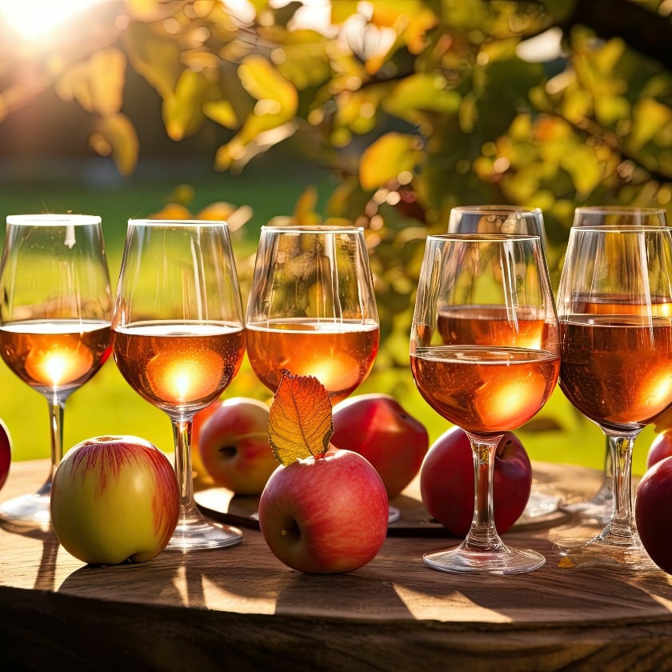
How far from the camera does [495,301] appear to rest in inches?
65.6

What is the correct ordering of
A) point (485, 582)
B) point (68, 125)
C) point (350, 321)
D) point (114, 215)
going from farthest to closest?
point (68, 125) → point (114, 215) → point (350, 321) → point (485, 582)

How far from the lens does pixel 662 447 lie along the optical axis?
6.81ft

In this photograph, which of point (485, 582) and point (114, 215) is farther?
point (114, 215)

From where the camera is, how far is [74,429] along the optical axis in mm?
7844

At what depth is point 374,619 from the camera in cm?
144

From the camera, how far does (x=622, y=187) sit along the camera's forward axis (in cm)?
295

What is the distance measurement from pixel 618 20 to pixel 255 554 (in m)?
1.58

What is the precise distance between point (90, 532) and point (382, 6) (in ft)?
4.60

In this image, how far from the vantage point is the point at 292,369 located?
76.8 inches

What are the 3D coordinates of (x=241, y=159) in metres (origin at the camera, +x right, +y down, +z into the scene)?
(-0.26, -0.48, 2.96)

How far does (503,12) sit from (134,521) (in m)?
1.67

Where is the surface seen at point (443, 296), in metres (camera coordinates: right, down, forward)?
(0.17, -0.06, 1.66)

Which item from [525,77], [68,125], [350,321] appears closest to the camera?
[350,321]

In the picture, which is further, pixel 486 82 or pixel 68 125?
pixel 68 125

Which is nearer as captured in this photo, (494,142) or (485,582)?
(485,582)

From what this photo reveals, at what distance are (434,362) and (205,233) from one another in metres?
0.47

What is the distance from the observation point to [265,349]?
1.94 meters

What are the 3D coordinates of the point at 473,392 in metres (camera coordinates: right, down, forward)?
(0.20, 0.08, 1.61)

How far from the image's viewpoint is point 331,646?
4.69 ft

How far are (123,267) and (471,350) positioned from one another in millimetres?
618

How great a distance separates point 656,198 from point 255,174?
31177 mm

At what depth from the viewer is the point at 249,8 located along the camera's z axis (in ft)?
8.49
